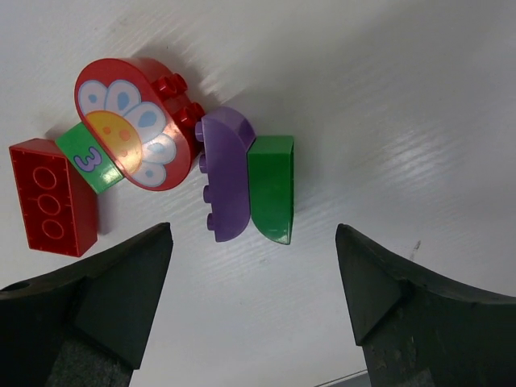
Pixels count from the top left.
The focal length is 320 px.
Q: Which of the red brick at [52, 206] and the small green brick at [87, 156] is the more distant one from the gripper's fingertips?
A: The red brick
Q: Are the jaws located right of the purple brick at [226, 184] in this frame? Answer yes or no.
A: Yes
